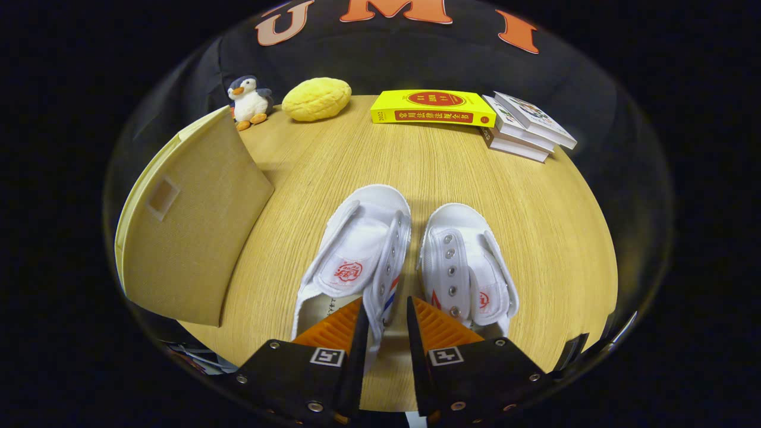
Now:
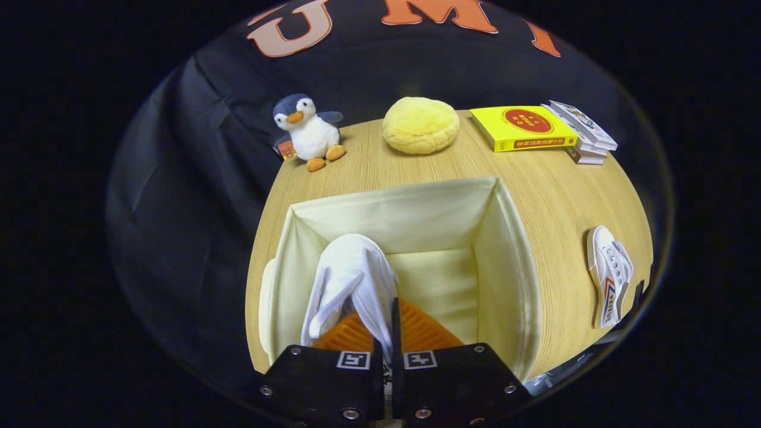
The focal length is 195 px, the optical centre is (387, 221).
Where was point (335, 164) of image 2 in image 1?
[255, 127]
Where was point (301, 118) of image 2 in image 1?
[241, 92]
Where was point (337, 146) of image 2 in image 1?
[261, 114]
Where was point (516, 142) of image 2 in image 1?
[397, 113]
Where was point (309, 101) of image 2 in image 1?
[252, 80]
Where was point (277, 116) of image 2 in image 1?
[229, 89]
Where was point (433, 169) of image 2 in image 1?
[304, 133]
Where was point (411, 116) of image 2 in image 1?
[298, 89]
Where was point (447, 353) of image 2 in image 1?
on the gripper
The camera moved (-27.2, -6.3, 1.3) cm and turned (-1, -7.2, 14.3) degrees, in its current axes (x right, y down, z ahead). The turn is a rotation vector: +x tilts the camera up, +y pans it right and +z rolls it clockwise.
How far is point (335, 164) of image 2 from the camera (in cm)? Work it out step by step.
In image 1: (255, 127)
Lens distortion: too large to triangulate
Depth ~ 42.9 cm
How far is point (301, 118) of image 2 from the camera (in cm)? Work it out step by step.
In image 1: (241, 92)
Lens distortion: too large to triangulate
Depth ~ 31.8 cm
